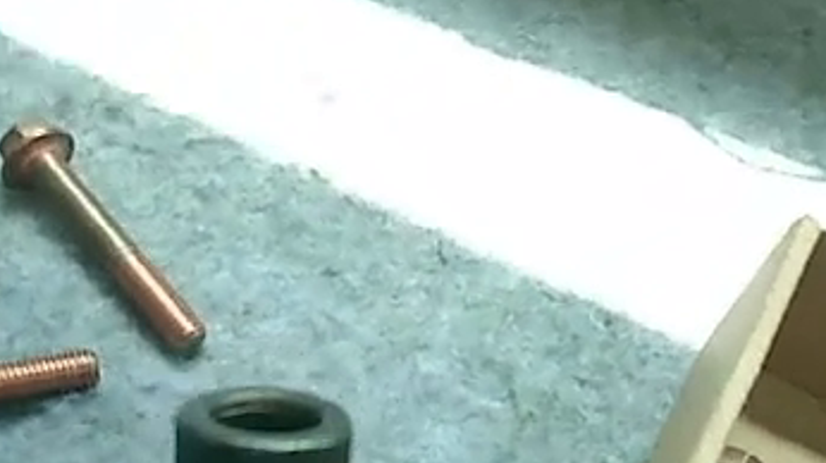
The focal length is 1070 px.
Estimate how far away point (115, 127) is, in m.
0.300
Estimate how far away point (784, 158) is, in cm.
33.0
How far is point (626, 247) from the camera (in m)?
0.299
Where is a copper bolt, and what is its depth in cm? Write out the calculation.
Location: (37, 151)
Edge pixels: (7, 130), (205, 328)
Apparent size = sqrt((205 - 7)**2 + (328 - 130)**2) = 280 px
Real size ~ 7.3 cm
Depth = focal length * real size / apparent size = 1070 * 7.3 / 280 = 27.9 cm
